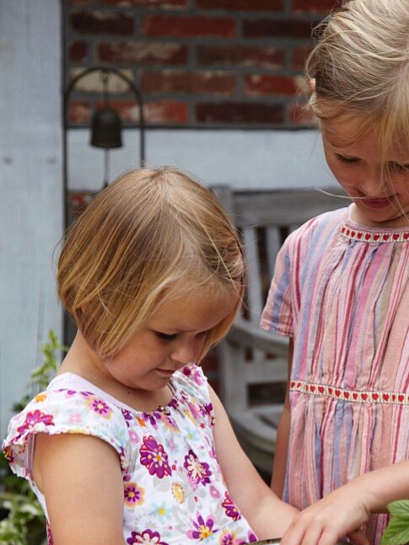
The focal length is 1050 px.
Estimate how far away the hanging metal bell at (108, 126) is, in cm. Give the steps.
Edge pixels: (106, 106), (106, 150)
True size ≈ 14.0 cm
Apparent size = 150 − 106 = 44 px
Depth = focal length × true size / apparent size = 1050 × 14.0 / 44 = 334.1 cm
